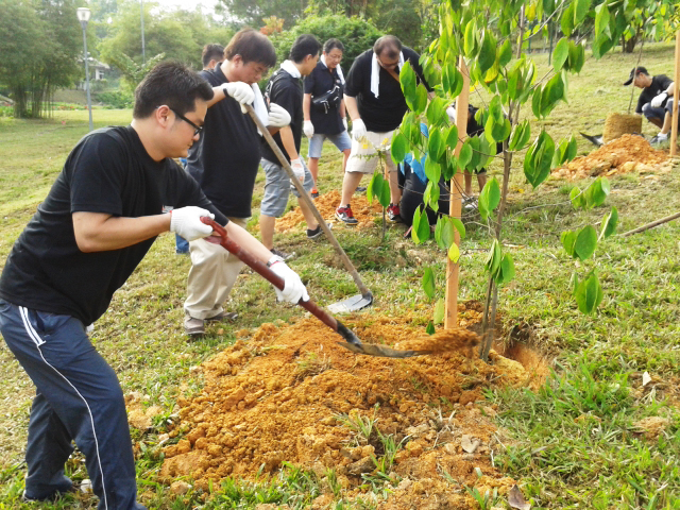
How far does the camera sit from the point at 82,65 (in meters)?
30.1

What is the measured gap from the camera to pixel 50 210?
6.61 ft

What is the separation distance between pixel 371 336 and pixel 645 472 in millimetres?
1528

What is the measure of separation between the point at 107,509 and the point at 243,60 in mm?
2754

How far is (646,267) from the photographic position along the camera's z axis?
3.43m

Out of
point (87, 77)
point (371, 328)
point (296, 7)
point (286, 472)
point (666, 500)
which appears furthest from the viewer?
point (296, 7)

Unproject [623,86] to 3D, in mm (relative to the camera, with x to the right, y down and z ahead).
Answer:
(5982, -3558, 11453)

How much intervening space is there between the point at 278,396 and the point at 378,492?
77cm

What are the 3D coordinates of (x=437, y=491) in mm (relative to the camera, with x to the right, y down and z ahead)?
(369, 898, 2059)

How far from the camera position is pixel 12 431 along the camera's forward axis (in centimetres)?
285

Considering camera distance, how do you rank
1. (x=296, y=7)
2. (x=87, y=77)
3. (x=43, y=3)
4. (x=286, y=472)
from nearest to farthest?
(x=286, y=472) → (x=87, y=77) → (x=43, y=3) → (x=296, y=7)

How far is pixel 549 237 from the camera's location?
4613 millimetres

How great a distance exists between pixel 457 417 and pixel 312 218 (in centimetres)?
326

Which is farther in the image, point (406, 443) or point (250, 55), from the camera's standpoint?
point (250, 55)

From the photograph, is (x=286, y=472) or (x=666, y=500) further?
(x=286, y=472)

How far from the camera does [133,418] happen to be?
108 inches

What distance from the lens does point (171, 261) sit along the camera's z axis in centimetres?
524

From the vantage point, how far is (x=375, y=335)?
10.4 ft

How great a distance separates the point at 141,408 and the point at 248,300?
1420 millimetres

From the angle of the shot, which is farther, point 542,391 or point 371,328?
point 371,328

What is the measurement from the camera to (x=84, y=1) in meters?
26.1

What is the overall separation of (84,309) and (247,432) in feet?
3.05

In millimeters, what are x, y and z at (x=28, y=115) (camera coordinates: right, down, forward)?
(-15234, -6826, 26484)
